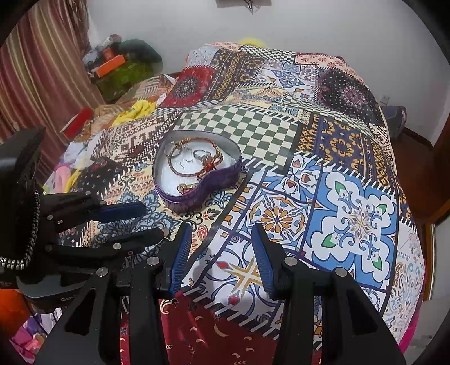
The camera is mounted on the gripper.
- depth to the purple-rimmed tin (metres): 0.18
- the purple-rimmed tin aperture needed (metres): 0.10
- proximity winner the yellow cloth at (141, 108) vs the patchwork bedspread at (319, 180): patchwork bedspread
